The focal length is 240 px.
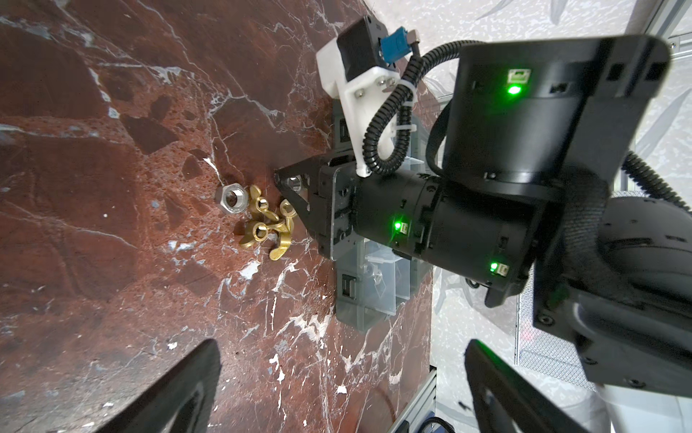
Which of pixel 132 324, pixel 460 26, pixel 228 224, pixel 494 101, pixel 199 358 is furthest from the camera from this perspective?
pixel 460 26

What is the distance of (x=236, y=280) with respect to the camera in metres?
0.227

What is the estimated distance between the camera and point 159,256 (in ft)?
0.589

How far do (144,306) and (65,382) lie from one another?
5.0cm

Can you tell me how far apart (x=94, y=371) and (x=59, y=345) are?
2.6cm

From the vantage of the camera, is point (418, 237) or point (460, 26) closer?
point (418, 237)

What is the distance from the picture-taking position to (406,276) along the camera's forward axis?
405 mm

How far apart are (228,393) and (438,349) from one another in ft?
2.147

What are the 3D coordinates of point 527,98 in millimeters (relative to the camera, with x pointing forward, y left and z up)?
(96, -73, 43)

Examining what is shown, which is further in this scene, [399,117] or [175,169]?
[175,169]

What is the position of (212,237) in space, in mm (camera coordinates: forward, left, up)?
(209, 113, -18)

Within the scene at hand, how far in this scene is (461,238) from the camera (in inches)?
5.54

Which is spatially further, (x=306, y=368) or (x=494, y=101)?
(x=306, y=368)

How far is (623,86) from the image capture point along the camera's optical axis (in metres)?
0.087

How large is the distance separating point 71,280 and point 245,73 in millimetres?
195

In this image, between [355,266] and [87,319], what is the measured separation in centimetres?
23.8

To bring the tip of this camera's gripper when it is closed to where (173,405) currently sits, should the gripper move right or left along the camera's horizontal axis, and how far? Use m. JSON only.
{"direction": "left", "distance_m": 0.047}

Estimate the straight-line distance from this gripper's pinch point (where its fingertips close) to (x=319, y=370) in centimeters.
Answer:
26.8

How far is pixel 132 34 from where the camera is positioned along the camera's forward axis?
0.164m

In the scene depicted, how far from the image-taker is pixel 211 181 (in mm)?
206

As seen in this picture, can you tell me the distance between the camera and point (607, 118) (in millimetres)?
93

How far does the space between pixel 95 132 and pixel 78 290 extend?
9.1 centimetres

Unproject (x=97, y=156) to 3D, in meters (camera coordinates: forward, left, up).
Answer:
(0.152, 0.155, 0.034)

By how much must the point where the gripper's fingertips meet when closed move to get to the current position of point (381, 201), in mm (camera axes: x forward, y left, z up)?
(72, -26, 59)

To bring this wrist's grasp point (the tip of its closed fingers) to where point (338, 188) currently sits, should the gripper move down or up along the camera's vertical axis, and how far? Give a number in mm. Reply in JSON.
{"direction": "up", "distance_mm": 67}

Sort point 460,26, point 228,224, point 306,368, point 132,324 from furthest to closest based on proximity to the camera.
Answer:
point 460,26
point 306,368
point 228,224
point 132,324

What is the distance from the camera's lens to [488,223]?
13.4cm
